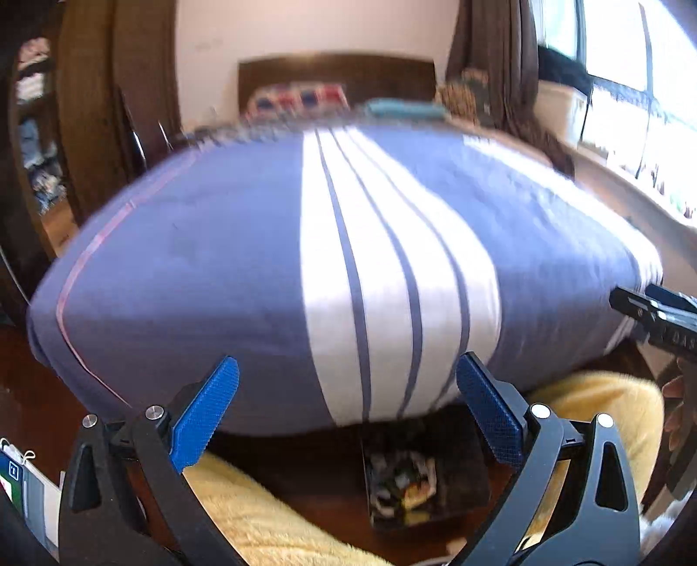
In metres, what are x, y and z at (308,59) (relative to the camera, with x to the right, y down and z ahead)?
(-0.287, -1.567, 1.402)

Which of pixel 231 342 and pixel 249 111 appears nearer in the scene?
pixel 231 342

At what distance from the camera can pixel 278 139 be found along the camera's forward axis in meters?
0.81

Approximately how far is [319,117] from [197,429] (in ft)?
5.21

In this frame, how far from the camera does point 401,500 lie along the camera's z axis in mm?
415

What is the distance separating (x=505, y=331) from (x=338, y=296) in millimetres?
184

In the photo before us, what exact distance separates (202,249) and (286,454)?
1.584 ft

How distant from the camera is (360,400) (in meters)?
0.29

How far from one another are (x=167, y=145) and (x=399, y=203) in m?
1.84

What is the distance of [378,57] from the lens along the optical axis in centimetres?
143.9

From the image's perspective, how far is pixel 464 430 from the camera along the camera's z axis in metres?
0.38

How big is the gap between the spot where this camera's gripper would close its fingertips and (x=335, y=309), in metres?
0.10

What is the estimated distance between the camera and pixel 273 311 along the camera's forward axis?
22.6 centimetres

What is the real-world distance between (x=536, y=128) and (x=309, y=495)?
1771 mm

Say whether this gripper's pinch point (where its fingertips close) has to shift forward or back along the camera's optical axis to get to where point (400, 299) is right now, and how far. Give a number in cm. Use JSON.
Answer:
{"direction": "forward", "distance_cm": 10.8}

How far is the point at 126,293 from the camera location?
225 millimetres

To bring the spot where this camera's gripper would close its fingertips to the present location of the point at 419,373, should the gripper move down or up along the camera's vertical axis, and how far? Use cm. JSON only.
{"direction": "down", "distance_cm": 6.4}

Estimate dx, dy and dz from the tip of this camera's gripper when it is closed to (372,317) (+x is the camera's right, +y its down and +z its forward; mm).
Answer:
(21, -2, 105)

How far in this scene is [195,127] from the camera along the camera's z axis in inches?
63.12

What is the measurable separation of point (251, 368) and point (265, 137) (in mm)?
948

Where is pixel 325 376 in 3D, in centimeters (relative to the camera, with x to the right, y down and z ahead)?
(-2.3, 9.3, 24.9)

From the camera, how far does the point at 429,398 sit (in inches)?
12.27

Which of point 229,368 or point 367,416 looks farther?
point 367,416

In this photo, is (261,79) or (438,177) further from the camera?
(261,79)

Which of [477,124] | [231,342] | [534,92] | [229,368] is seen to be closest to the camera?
[229,368]

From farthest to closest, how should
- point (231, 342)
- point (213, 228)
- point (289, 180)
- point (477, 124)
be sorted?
point (477, 124), point (289, 180), point (213, 228), point (231, 342)

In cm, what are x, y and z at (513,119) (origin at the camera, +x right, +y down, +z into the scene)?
(95.6, -94.1, 113.5)
